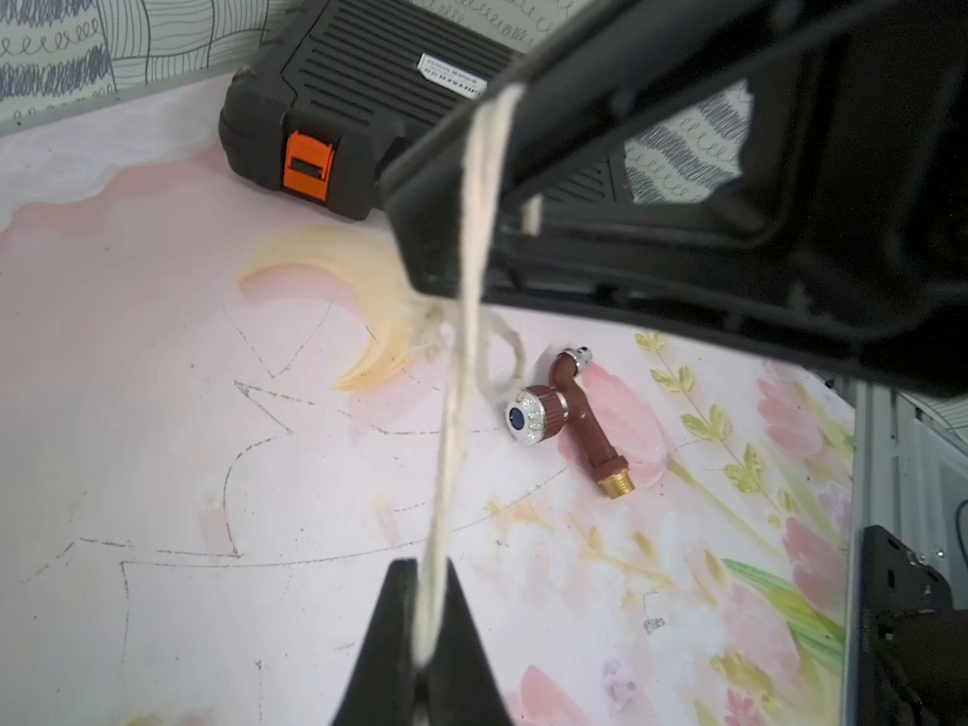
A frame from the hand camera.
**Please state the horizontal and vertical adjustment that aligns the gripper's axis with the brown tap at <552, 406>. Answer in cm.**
right 9.5 centimeters, down 10.8 centimeters

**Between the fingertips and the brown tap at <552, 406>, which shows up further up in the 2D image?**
the brown tap at <552, 406>

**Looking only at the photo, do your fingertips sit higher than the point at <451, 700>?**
yes

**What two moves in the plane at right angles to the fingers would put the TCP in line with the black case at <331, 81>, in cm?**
left 7.4 centimeters, up 8.7 centimeters

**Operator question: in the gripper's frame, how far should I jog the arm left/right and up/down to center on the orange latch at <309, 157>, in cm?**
left 8.7 centimeters, up 3.7 centimeters

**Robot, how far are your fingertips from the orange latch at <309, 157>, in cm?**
~32.7 centimeters

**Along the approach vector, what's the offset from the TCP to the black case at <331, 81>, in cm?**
~36.3 centimeters

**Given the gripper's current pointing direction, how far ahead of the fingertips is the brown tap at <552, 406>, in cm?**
~20.6 centimeters

